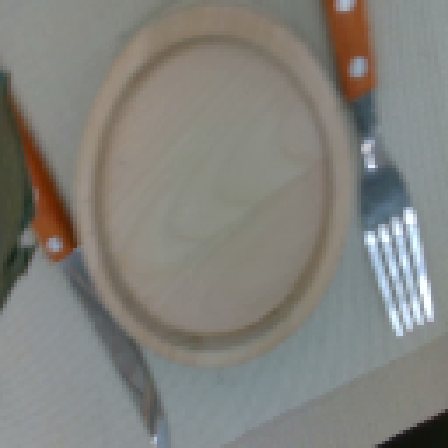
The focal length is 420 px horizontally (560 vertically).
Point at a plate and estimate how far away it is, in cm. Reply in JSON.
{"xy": [215, 173], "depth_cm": 20.3}
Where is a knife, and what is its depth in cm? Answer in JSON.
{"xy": [50, 225], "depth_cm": 21.1}
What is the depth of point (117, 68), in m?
0.19
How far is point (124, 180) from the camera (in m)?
0.20
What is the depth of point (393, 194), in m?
0.21
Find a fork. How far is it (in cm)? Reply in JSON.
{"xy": [390, 232], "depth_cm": 21.8}
